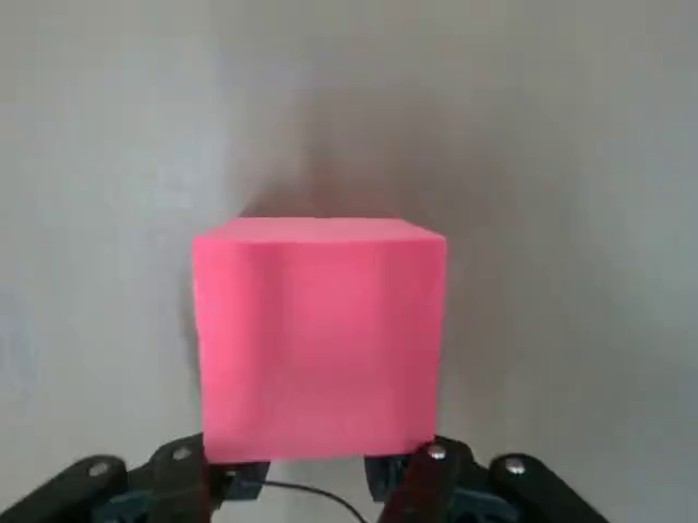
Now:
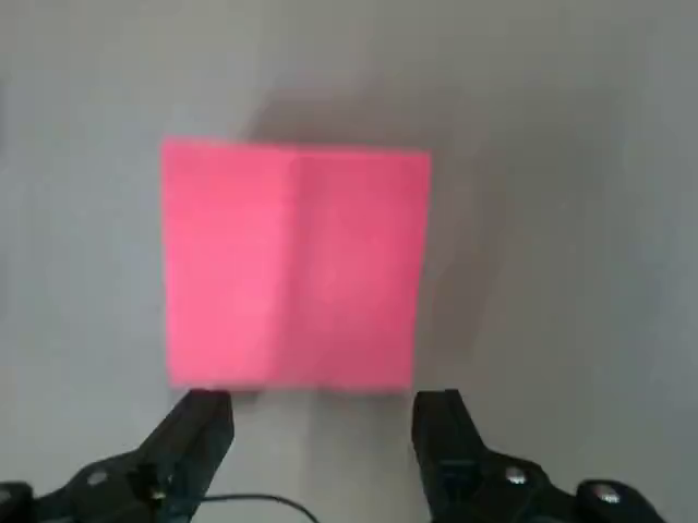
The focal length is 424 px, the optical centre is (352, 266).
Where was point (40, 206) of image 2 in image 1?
out of view
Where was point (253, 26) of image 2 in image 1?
out of view
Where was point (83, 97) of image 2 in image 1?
out of view
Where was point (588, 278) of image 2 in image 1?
out of view
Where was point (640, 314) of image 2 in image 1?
out of view
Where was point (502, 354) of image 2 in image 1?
out of view
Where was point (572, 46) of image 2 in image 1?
out of view
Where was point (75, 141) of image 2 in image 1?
out of view
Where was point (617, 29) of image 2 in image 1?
out of view
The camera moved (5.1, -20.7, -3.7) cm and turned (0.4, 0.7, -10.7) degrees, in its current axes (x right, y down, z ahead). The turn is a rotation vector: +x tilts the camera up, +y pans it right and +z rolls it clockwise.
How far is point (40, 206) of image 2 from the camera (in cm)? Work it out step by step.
Same point in image 1: out of view, so can't triangulate
Estimated depth: about 15.1 cm
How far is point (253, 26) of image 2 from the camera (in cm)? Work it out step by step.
Same point in image 1: out of view, so can't triangulate
Estimated depth: about 14.5 cm
